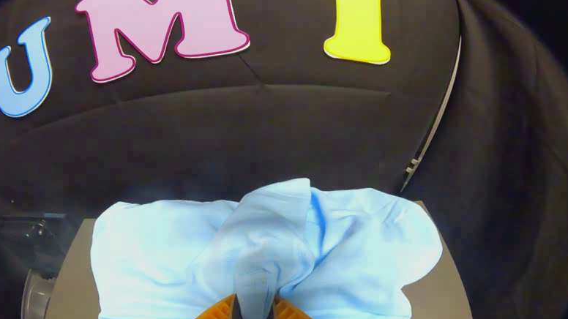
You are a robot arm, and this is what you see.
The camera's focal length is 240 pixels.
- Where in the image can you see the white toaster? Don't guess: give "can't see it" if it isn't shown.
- can't see it
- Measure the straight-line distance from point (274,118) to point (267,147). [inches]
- Between point (274,118) and point (267,147), the distance is 3.5 in.
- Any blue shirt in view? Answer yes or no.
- yes
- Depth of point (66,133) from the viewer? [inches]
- The z-distance from the camera to point (66,133) is 16.9 in.
